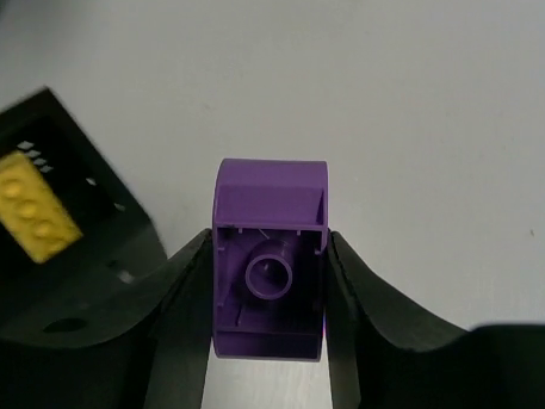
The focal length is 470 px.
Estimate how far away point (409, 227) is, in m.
0.43
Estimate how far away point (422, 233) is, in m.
0.43
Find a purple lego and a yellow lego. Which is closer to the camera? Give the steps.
Purple lego: pixel (271, 204), depth ~ 13.0 cm
Yellow lego: pixel (11, 186), depth ~ 27.3 cm
Depths: 13.0 < 27.3
Closer: purple lego
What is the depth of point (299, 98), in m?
0.45
